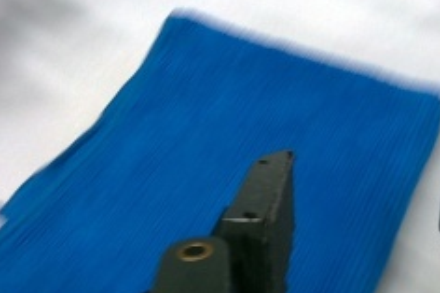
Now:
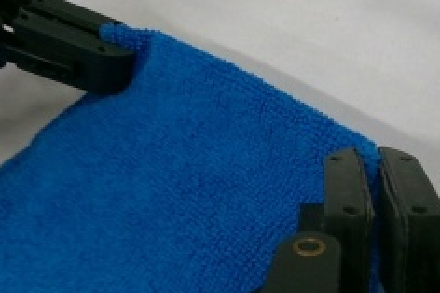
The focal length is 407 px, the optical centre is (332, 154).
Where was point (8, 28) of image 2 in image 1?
moved
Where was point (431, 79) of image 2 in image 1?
out of view
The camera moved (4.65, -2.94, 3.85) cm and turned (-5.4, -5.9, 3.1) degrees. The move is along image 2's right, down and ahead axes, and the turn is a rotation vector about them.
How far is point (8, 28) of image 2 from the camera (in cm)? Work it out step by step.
In image 1: it moved, so can't triangulate
Estimated depth ≈ 15.6 cm
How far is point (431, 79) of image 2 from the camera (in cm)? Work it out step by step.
In image 1: out of view, so can't triangulate
Estimated depth ≈ 13.8 cm
